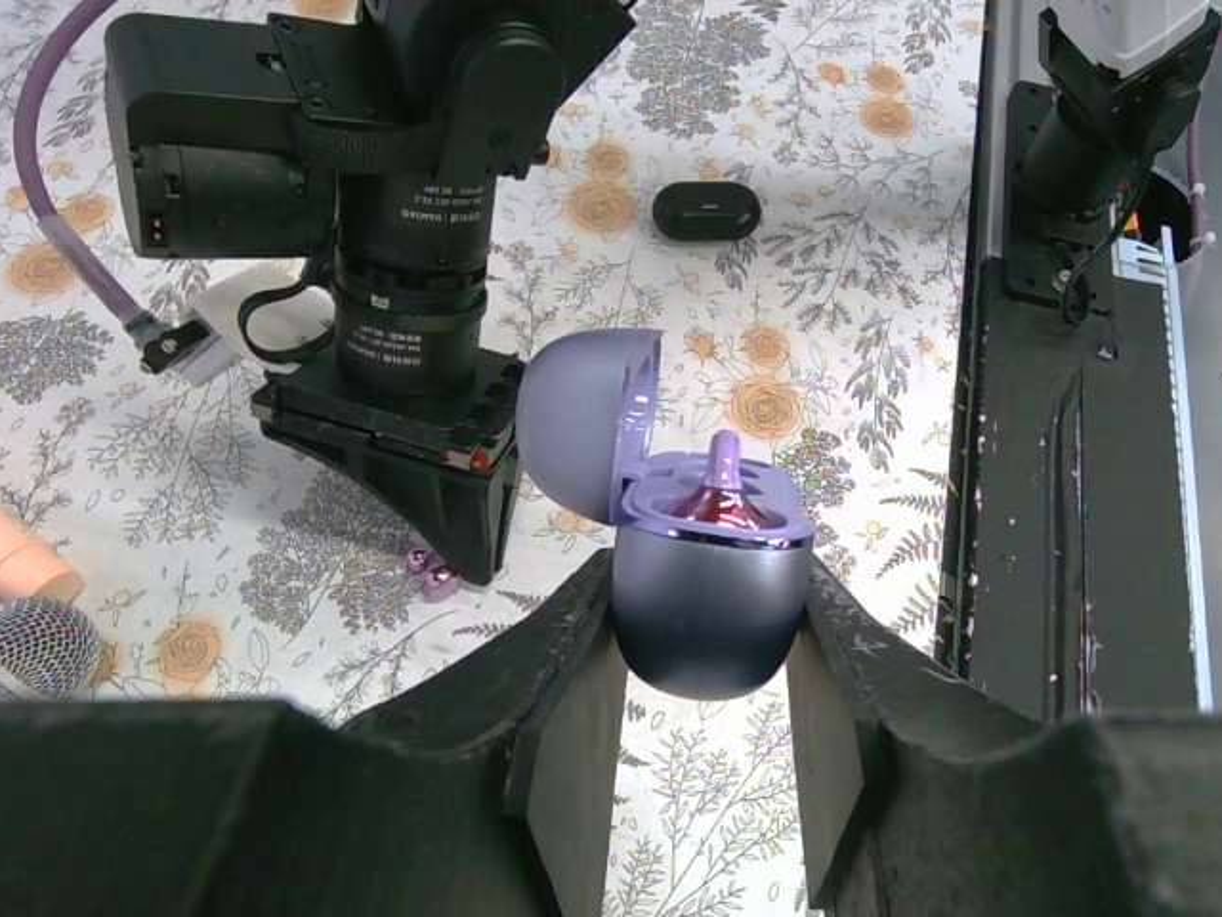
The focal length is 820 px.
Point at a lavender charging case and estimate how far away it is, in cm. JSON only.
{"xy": [711, 581], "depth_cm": 10.3}
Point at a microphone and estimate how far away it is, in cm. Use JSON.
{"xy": [20, 654], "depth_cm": 32.6}
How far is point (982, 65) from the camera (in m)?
0.621
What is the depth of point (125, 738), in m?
0.034
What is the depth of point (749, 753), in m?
0.383
